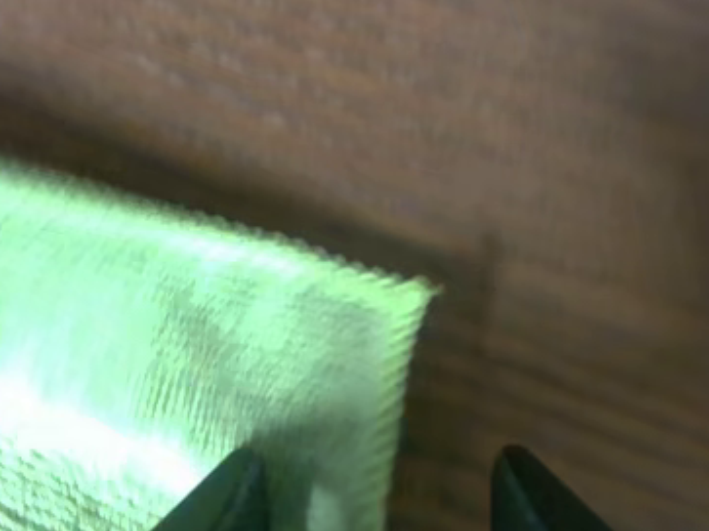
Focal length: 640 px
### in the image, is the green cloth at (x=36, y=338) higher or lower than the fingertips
higher

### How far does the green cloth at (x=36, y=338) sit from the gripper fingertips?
6.0 centimeters

